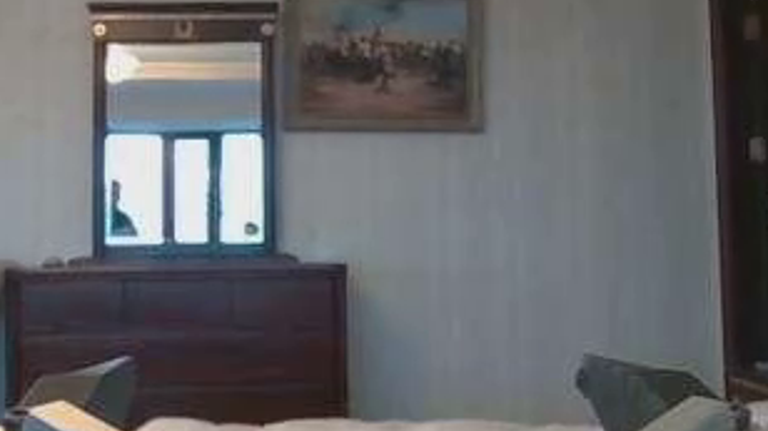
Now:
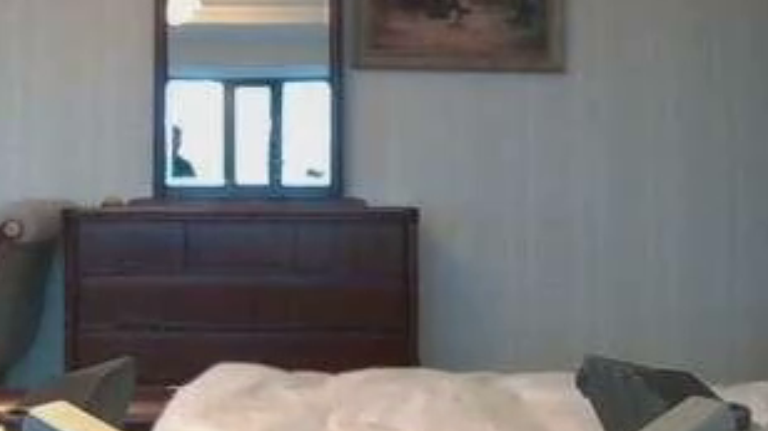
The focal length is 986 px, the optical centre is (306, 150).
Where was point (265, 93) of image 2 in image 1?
[204, 151]
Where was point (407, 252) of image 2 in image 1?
[337, 307]
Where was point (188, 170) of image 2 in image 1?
[127, 230]
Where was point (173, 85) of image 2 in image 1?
[111, 145]
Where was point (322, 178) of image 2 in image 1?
[256, 236]
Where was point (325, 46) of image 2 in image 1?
[258, 110]
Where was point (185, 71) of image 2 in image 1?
[124, 127]
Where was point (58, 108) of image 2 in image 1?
[0, 171]
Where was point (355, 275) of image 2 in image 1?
[287, 329]
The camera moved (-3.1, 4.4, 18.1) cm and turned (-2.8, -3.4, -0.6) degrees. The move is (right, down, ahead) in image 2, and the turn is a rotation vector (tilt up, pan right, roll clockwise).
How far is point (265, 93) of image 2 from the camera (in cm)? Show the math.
Same point in image 1: (204, 151)
Lens distortion: small
With the camera's turn undone = (204, 151) rotated by (2.8, 3.4, 0.6) degrees = (263, 102)
Parallax in y = 102 - 93 = 9 px, too small to triangulate
Depth by eye ≈ 369.3 cm
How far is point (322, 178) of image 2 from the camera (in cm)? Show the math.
Same point in image 1: (256, 236)
Lens distortion: small
With the camera's turn undone = (256, 236) rotated by (2.8, 3.4, 0.6) degrees = (314, 187)
Parallax in y = 187 - 178 = 9 px, too small to triangulate
Depth by eye ≈ 367.7 cm
